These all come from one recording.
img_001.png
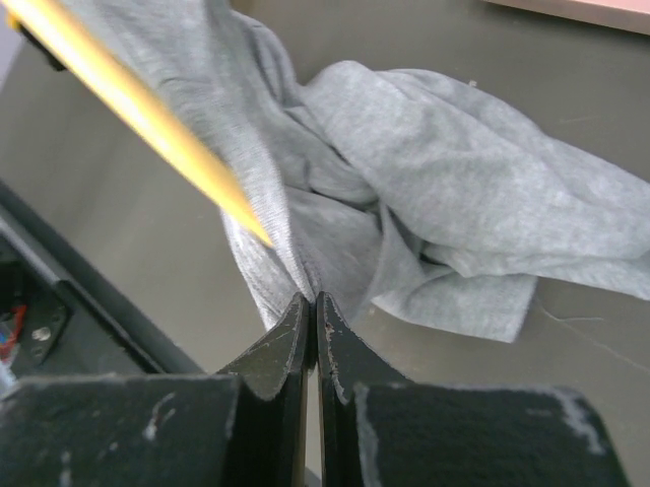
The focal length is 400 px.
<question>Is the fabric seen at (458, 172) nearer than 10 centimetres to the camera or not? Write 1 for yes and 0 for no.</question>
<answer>0</answer>
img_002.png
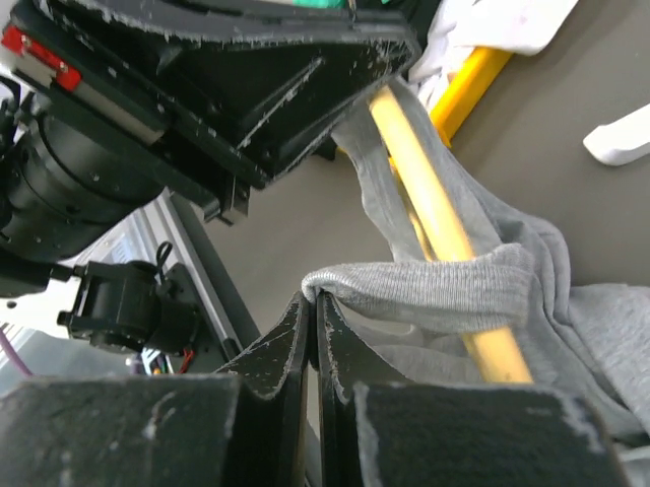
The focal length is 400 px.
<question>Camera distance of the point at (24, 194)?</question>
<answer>Approx. 17.4 centimetres</answer>
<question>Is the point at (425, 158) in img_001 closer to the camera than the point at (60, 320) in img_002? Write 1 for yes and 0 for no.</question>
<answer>1</answer>
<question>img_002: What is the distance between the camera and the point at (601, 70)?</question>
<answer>Approx. 35.7 centimetres</answer>
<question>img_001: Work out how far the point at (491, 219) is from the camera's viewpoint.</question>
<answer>Approx. 20.9 centimetres</answer>
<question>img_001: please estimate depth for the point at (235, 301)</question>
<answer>Approx. 33.7 centimetres</answer>
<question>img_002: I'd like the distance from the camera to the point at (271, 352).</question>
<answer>Approx. 8.9 centimetres</answer>
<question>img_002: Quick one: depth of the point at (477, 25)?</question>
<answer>Approx. 34.6 centimetres</answer>
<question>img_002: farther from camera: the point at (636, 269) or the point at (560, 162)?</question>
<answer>The point at (560, 162)</answer>
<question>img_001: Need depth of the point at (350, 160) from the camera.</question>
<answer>Approx. 22.8 centimetres</answer>
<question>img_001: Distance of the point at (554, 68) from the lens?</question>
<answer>Approx. 26.5 centimetres</answer>
